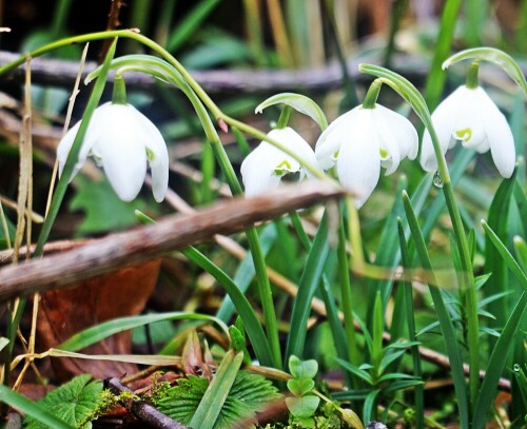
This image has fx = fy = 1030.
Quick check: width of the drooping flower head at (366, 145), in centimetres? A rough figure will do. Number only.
2
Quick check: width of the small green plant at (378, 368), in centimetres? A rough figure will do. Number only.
2
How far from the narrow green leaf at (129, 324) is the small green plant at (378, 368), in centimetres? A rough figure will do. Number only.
7
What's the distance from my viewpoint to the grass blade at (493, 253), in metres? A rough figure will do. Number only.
0.29
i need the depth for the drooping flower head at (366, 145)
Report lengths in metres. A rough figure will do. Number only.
0.25
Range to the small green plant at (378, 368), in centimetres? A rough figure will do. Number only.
27
